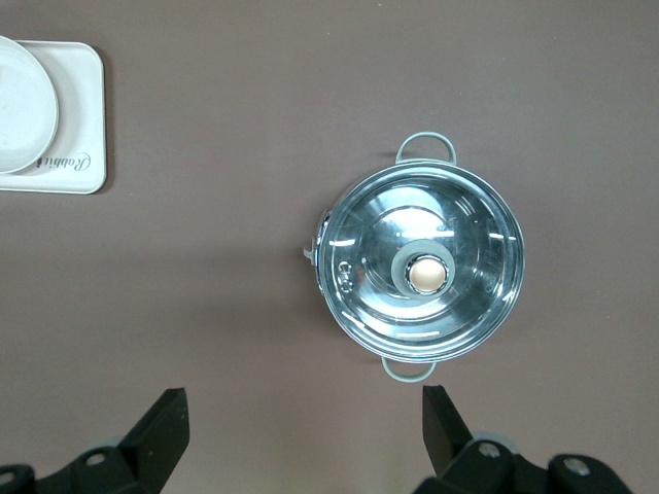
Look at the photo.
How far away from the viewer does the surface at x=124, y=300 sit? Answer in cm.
Somewhere near 63.6 cm.
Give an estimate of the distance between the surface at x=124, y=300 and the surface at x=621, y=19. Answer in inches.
32.9 in
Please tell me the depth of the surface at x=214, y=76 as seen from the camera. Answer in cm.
The surface at x=214, y=76 sits about 58.4 cm away.
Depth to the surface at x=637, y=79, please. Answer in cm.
54.8 cm, roughly.
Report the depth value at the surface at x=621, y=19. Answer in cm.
It's roughly 54.0 cm from the lens.
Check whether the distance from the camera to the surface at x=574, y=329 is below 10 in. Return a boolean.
false
